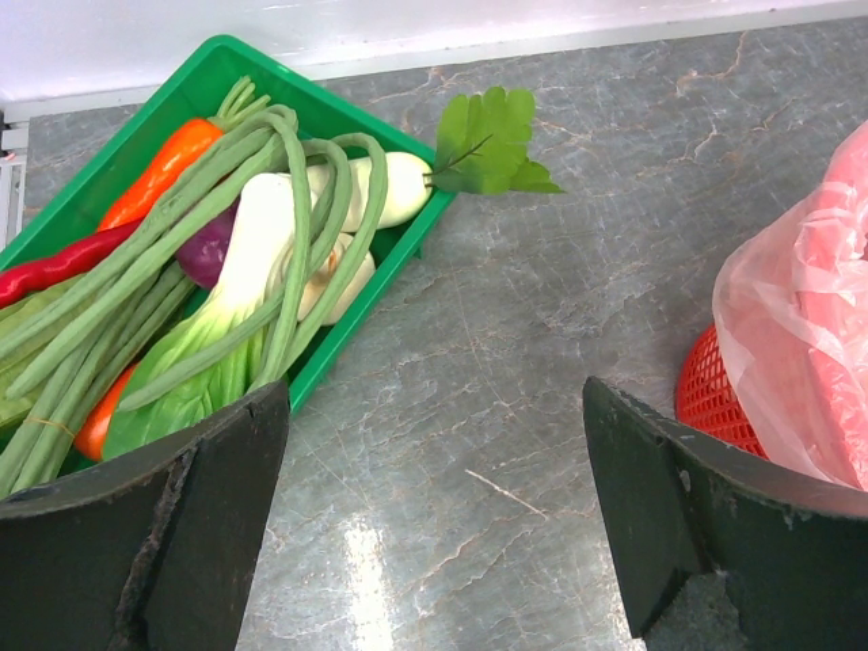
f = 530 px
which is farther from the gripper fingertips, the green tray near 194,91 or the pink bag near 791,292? the green tray
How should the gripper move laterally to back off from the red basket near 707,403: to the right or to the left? left
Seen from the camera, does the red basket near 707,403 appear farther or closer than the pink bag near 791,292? farther
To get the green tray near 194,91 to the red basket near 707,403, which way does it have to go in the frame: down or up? down
